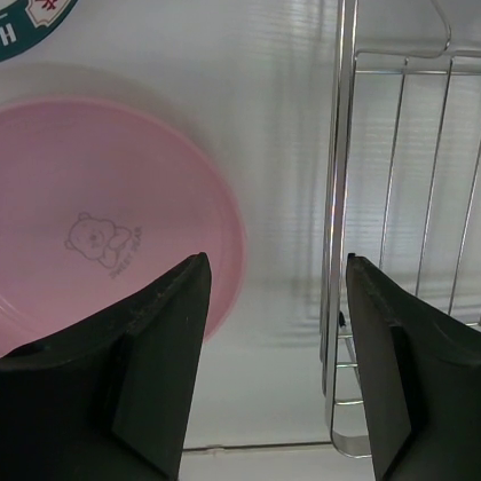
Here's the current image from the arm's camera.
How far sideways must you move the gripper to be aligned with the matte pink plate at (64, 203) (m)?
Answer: 0.141 metres to the left.
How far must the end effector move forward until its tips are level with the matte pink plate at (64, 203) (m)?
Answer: Roughly 0.105 metres.
